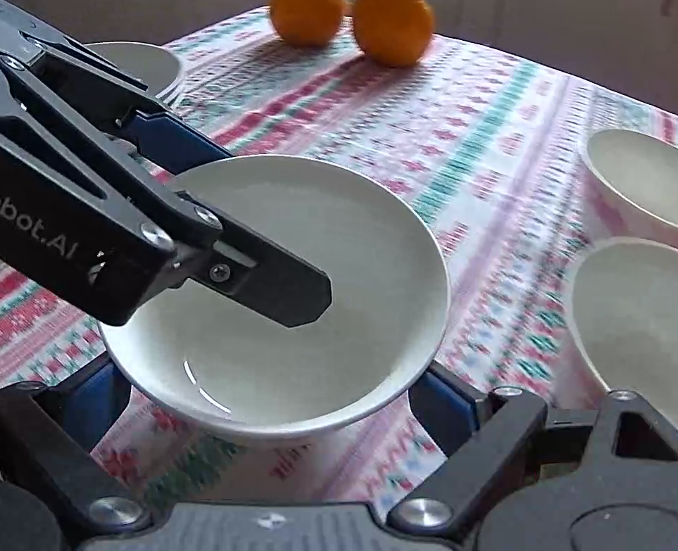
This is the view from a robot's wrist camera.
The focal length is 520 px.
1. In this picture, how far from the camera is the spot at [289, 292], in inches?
5.4 in.
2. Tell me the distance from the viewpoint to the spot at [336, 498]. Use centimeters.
17.7 cm.
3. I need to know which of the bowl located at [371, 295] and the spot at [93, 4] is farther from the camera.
The spot at [93, 4].
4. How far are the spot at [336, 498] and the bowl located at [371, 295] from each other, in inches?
2.9 in.
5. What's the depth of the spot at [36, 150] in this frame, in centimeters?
8.3 cm.
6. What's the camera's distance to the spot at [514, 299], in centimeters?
25.6 cm.
